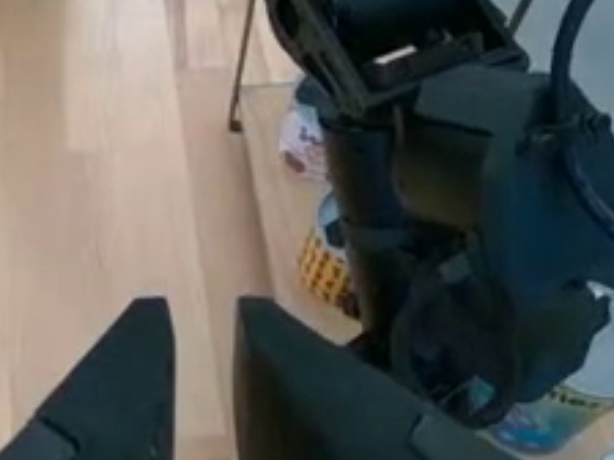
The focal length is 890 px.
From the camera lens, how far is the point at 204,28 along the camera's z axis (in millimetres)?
784

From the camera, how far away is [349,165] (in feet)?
1.33

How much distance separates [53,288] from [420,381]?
0.29 meters

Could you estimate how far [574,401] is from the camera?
51.0cm

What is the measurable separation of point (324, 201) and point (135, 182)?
17.1cm

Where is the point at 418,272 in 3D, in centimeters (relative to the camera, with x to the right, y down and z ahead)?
(4.8, 1.9, 42.5)

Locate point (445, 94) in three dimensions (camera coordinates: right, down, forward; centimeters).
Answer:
(5.2, -5.3, 36.2)

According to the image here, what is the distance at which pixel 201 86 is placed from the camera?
0.75 m

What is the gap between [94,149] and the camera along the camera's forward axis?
0.69 metres

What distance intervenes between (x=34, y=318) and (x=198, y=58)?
282 mm

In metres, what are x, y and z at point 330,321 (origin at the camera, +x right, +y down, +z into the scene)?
(0.012, 0.060, 0.606)

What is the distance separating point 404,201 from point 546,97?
7.5 cm

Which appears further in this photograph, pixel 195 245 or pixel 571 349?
pixel 195 245

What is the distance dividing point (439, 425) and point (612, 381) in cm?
46.0

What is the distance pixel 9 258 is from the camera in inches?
24.72

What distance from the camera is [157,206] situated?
677 millimetres

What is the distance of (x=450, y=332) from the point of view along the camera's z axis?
424 mm

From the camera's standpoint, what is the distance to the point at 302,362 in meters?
0.09

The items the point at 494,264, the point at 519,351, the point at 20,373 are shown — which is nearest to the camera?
the point at 494,264

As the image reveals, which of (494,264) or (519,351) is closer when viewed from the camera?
(494,264)

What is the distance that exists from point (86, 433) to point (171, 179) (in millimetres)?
633

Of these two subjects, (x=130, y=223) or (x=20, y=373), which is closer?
(x=20, y=373)

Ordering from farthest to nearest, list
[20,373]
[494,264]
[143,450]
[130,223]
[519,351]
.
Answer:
[130,223], [20,373], [519,351], [494,264], [143,450]
